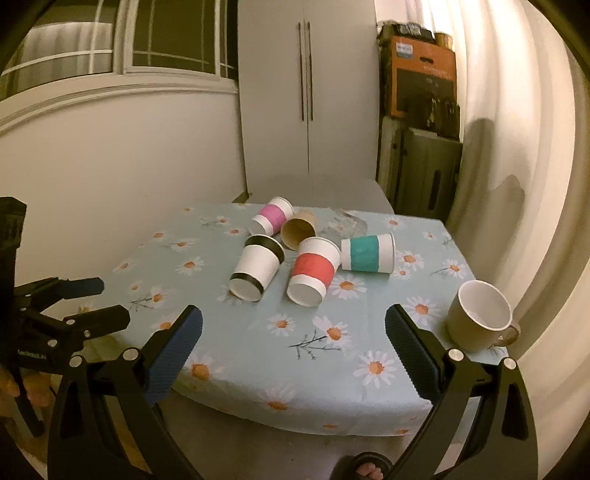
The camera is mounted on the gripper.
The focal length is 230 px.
Query: For grasp planning: is the width of the red-banded cup at (316, 265) less than 0.05 meters? Write 1 for yes and 0 for no.
Result: 0
Query: To reach the black-banded white cup at (263, 254), which way would the teal-banded cup at (363, 254) need to slide across the image, right or left?
Result: Left.
Query: Can you confirm whether the black-banded white cup at (263, 254) is wider than 0.1 meters? Write 1 for yes and 0 for no.
Result: 0
Query: In this wrist-camera image, is the brown cup at (302, 225) farther from the camera than the beige mug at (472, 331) or closer to it?
Result: Farther.
